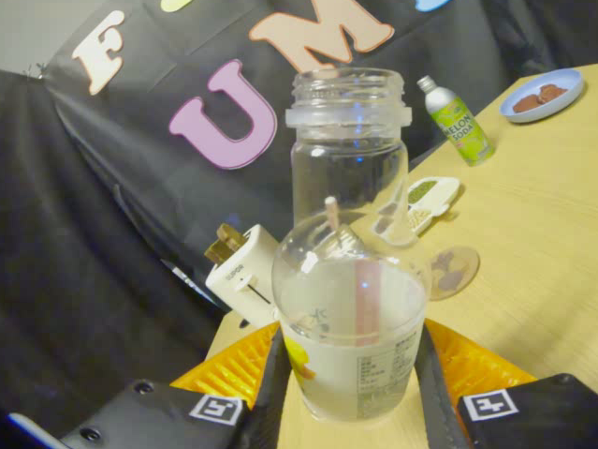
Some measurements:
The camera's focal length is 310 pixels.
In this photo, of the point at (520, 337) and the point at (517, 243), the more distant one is the point at (517, 243).
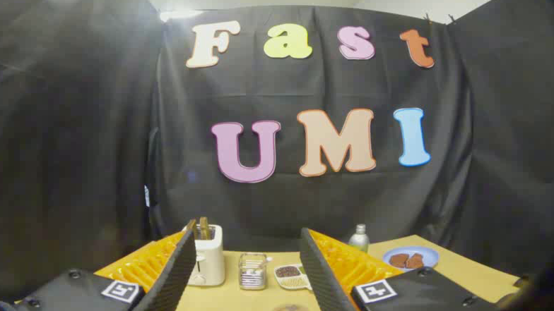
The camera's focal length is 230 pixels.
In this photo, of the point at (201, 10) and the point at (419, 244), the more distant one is the point at (201, 10).
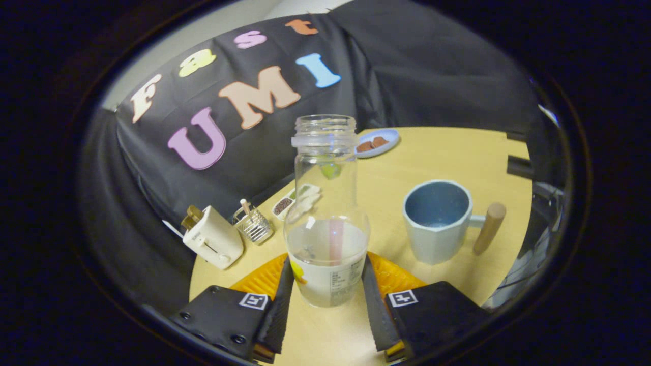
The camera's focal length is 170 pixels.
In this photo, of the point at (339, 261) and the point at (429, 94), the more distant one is the point at (429, 94).
